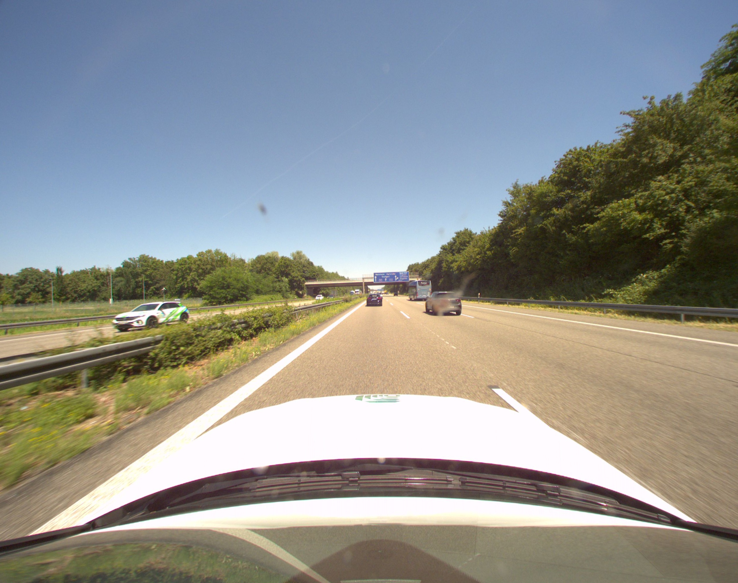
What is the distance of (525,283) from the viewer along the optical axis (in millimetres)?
33358

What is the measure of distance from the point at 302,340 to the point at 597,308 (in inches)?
784

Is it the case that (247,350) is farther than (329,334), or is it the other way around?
(329,334)

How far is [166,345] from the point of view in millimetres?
5556

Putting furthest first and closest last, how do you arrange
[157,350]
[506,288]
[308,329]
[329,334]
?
[506,288] > [308,329] > [329,334] > [157,350]

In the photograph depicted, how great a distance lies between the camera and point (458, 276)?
58.8 m

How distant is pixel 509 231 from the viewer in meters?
38.4

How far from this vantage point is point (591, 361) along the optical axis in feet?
19.0

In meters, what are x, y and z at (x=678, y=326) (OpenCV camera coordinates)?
(12.00, 1.44, 10.90)

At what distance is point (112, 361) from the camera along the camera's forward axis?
4.67 metres

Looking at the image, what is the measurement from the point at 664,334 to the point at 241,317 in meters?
13.9

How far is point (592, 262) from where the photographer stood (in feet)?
79.8

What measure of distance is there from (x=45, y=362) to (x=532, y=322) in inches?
592

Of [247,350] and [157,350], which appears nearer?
[157,350]

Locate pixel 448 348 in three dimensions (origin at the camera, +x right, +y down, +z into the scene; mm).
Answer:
(2004, 1559, 7508)

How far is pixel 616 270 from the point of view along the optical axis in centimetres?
2134

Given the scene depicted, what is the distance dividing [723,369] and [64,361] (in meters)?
10.9

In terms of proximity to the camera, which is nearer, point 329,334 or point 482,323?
point 329,334

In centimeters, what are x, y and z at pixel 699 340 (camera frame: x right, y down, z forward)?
(942, 144, 799)

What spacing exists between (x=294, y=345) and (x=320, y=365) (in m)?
2.67

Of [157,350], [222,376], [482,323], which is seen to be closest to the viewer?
[222,376]

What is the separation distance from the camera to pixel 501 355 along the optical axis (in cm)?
648

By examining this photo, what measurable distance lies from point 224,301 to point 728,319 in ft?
275
